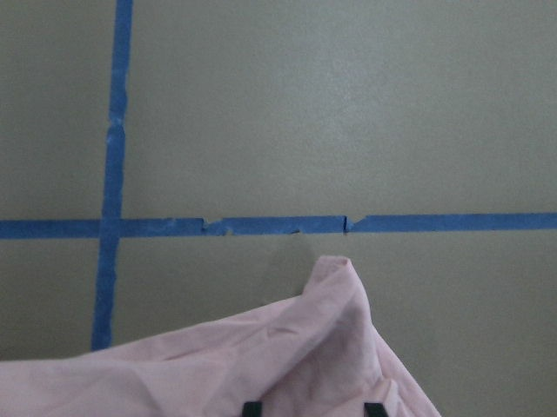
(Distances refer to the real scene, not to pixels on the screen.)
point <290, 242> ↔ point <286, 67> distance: 0.110 meters.
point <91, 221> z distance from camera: 0.210 meters.
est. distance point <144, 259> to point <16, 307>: 0.063 meters.
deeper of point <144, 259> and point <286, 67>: Point <286, 67>.
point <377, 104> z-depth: 0.246 meters.
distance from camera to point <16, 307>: 0.194 meters.
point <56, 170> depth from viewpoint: 0.215 meters.
